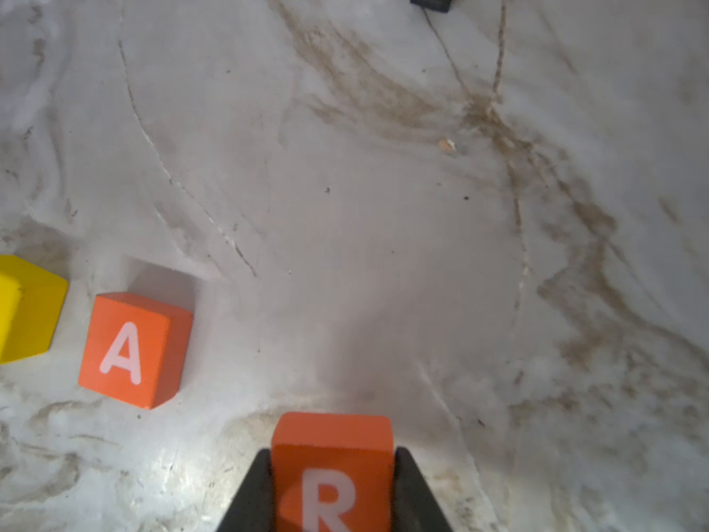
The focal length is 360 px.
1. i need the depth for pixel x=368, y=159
About 0.123 metres.
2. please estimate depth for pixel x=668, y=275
About 0.114 metres.
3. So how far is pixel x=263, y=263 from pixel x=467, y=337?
About 0.073 metres.
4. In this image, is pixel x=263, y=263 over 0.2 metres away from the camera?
No.
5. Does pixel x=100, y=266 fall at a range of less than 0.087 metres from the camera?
No.
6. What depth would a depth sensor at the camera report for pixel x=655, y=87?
About 0.115 metres.
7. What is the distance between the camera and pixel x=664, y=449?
About 0.114 metres.
